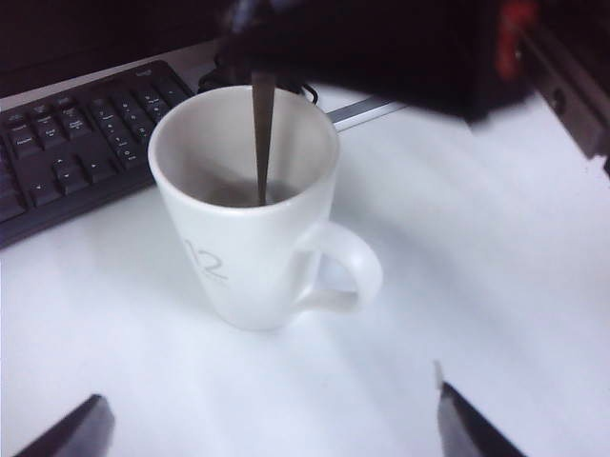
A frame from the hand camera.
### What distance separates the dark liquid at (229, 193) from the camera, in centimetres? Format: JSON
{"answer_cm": 23.3}

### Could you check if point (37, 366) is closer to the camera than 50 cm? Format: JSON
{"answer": true}

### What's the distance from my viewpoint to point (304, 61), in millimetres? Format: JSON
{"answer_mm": 129}

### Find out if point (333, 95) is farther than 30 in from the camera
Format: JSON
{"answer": false}

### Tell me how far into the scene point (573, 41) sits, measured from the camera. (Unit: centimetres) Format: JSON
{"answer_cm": 9.6}

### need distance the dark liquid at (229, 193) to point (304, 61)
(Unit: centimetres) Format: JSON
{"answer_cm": 11.6}

